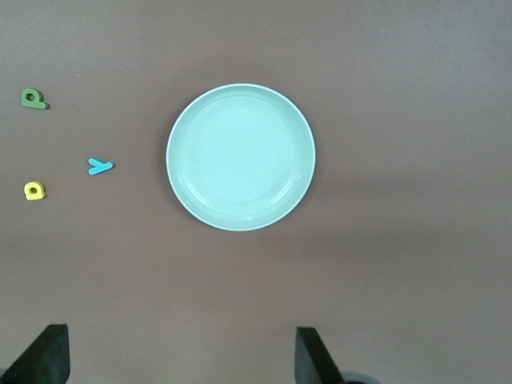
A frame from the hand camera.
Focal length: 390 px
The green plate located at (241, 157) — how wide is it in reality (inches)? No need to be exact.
8 inches
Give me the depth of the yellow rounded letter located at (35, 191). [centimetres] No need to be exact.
55 centimetres
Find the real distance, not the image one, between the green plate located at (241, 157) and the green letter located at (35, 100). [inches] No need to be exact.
11 inches
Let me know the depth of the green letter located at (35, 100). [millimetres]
510 millimetres
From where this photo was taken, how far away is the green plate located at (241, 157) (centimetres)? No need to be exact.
53 centimetres
